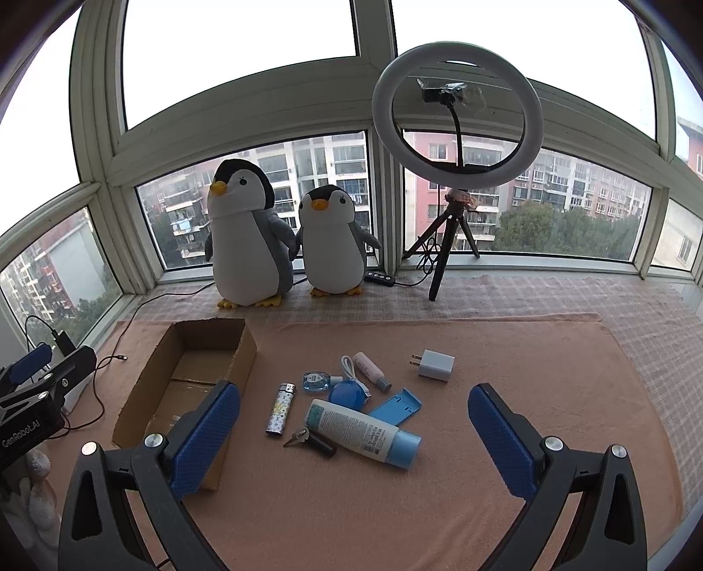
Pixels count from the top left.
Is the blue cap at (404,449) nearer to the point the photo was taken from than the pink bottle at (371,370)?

Yes.

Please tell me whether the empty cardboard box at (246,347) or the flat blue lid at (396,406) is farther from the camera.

The empty cardboard box.

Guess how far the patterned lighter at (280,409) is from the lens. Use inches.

13.3 inches.

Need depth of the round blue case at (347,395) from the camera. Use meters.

0.333 meters.

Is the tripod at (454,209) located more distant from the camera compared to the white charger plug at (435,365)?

Yes.

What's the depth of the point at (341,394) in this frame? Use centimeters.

33.9 centimeters.

